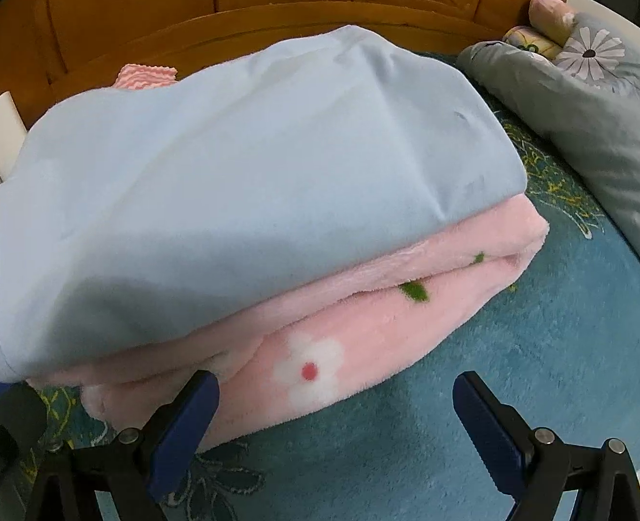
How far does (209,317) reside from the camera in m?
0.10

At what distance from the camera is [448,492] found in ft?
0.33

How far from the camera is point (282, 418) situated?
0.12m

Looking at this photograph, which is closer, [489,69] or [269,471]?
[269,471]

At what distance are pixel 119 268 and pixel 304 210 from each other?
0.07 m

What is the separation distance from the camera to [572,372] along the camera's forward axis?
0.13m

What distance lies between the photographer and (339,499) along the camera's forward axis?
0.336 feet

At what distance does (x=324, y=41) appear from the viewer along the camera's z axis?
14.4cm

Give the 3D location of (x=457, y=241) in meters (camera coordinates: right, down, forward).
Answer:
(0.059, -0.009, 0.118)

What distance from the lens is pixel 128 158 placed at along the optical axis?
10.3cm

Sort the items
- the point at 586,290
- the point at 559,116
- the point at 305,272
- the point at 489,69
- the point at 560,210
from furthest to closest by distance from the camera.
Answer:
the point at 489,69, the point at 559,116, the point at 560,210, the point at 586,290, the point at 305,272

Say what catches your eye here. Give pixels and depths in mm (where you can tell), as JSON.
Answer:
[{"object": "folded pink fleece", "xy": [336, 340], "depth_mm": 123}, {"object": "light blue garment", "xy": [239, 176]}]

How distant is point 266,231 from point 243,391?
0.229 ft

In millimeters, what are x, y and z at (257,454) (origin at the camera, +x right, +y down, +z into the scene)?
(-31, 90, 115)

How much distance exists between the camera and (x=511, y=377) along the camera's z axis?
0.13 metres

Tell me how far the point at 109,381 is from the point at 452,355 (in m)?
0.17

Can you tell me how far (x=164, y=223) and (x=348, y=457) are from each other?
0.12 meters

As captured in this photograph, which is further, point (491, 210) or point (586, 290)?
point (586, 290)
